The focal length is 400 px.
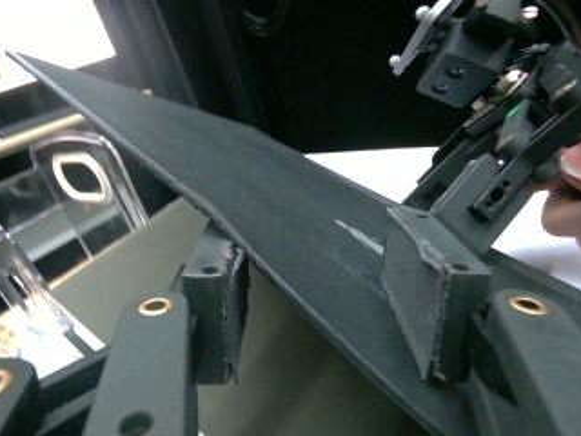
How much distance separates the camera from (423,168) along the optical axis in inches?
16.71

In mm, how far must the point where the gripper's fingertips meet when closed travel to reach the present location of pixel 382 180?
325

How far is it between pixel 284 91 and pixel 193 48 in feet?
1.195

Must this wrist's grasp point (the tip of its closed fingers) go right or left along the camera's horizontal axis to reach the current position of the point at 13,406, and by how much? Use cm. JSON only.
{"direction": "left", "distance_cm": 4.1}

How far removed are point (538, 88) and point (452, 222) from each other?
0.083 metres

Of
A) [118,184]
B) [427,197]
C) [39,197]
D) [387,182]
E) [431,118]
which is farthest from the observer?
[431,118]

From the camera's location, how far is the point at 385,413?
0.187 m

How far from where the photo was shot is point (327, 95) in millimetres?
1414

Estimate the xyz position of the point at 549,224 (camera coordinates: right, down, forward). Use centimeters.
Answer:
(14.2, 0.4, 22.0)

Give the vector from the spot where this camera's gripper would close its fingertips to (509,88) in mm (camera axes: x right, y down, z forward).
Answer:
(97, -69, 75)

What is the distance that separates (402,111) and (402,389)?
1311mm

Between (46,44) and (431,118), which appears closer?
(431,118)

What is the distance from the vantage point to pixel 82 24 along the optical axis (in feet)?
5.373

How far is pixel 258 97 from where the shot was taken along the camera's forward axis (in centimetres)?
153.5

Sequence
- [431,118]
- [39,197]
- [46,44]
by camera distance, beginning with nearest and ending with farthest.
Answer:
[39,197] → [431,118] → [46,44]

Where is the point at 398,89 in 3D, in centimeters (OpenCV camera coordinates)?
(34.0, -40.3, 125.3)

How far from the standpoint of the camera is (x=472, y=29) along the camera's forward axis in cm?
18.9

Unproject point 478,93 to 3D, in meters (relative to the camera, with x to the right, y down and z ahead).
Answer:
(0.100, -0.066, 0.212)

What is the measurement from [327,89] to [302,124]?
0.188m

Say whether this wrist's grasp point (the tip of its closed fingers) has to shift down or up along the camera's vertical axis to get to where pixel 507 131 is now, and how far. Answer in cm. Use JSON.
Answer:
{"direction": "up", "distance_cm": 4.2}

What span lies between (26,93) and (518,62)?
197.3 cm

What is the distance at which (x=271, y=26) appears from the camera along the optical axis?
140.6 centimetres

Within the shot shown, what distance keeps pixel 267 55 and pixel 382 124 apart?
510 mm

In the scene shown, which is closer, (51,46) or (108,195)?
(108,195)

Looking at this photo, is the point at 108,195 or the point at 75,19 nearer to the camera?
the point at 108,195

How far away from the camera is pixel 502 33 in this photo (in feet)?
0.608

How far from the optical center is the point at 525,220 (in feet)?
0.990
